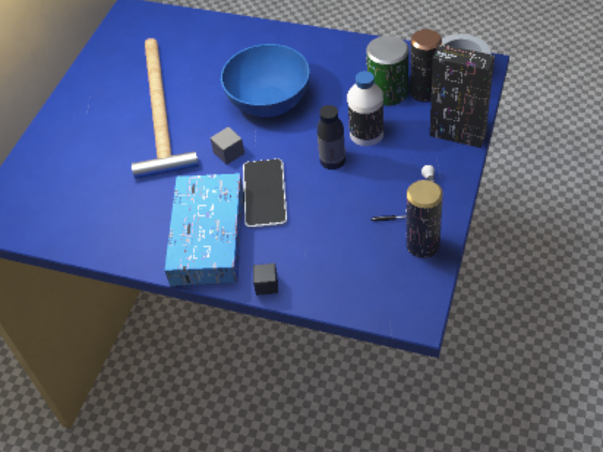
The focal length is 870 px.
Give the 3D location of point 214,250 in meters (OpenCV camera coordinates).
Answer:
(-0.133, 0.037, 1.350)

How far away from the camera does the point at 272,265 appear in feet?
4.383

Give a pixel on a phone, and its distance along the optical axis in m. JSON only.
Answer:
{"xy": [264, 193], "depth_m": 1.456}

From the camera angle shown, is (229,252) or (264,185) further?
(264,185)

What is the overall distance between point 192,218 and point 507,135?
4.349 ft

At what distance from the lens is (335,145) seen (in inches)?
56.66

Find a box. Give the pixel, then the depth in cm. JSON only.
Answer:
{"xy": [205, 230], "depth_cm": 137.6}

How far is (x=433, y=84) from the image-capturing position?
141.1 cm

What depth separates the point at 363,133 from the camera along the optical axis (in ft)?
4.884

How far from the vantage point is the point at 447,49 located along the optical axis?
1377 mm

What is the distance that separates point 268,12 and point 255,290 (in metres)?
1.731

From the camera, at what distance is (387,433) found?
1.954m

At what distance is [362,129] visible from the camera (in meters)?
1.481

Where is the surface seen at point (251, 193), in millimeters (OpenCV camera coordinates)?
(-84, -54, 1459)

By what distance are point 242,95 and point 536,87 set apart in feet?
4.161

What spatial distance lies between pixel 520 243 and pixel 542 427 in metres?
0.498

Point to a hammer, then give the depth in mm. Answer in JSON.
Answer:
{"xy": [160, 125], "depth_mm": 1549}

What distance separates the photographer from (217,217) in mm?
1390

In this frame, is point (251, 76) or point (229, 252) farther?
point (251, 76)

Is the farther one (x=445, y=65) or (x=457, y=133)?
(x=457, y=133)
